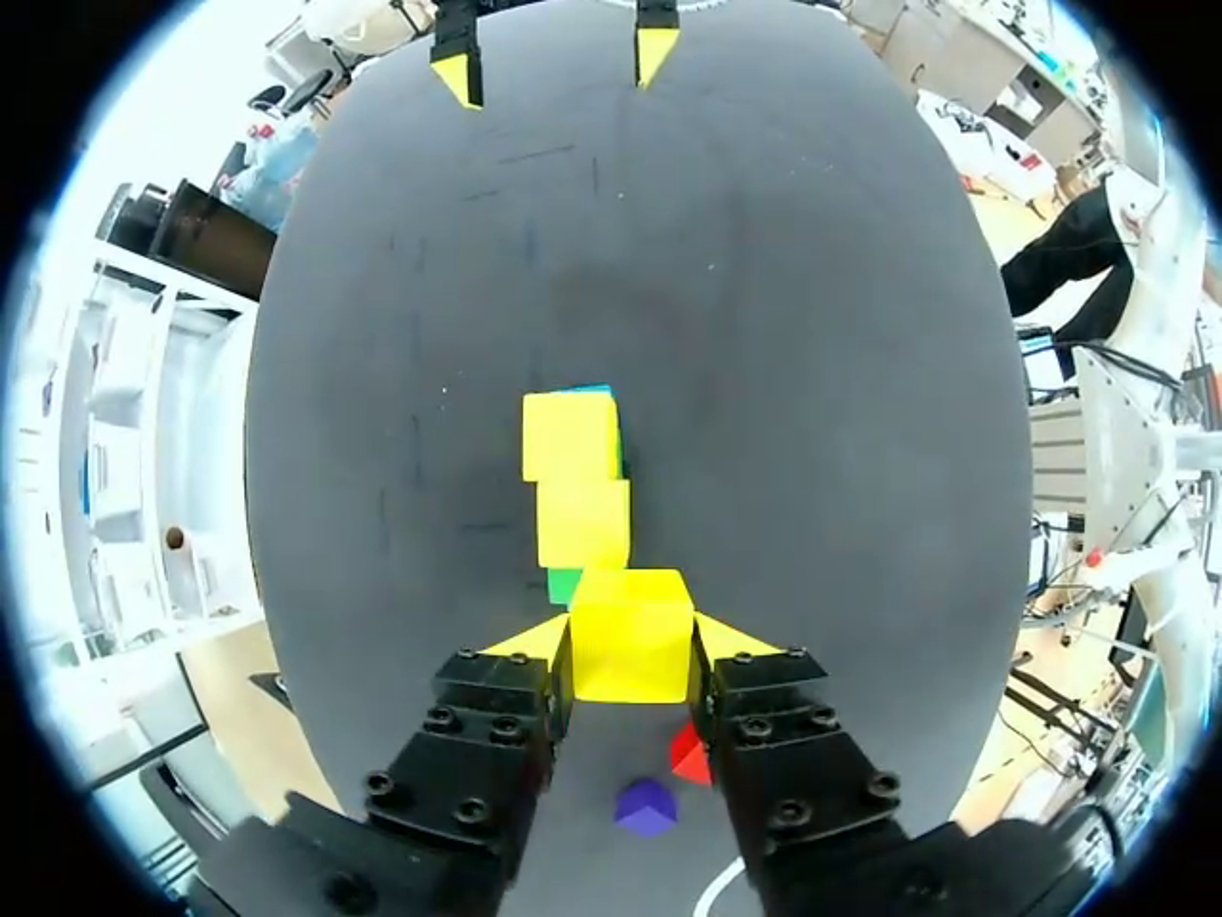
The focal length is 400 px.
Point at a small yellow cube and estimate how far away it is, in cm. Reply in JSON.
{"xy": [583, 516], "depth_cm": 13.6}
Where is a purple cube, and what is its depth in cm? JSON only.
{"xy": [646, 810], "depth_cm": 19.2}
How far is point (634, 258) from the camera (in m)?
0.225
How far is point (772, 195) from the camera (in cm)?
22.0
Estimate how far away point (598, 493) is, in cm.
13.5
